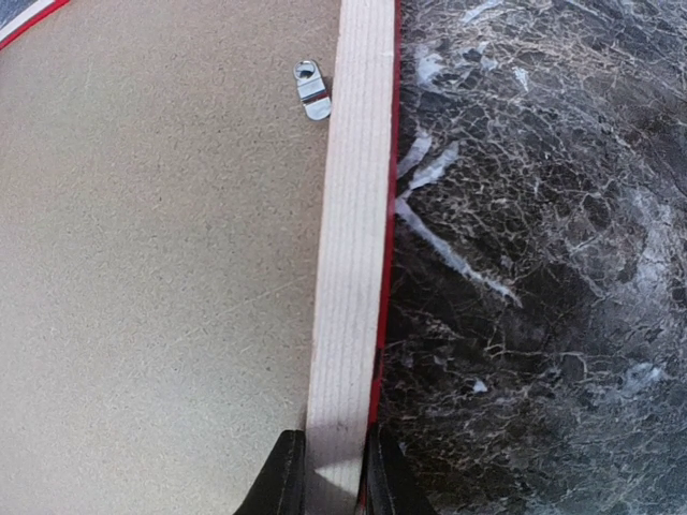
What is the distance between the camera and point (296, 241) in inches? -> From where the picture was taken, point (296, 241) is about 4.0 in away.
Judge whether point (347, 168) lies more than 6 in away from the camera. -> No
Estimate how far from the lens point (626, 215) is. Measure in inches. -> Along the camera's viewing axis, point (626, 215) is 3.4 in out.
Distance of point (268, 371) from the lens in inches? -> From the lens, point (268, 371) is about 4.0 in away.
Please report the distance between the lens and point (363, 382). Measure in inches. -> In camera coordinates, point (363, 382) has a depth of 3.3 in.
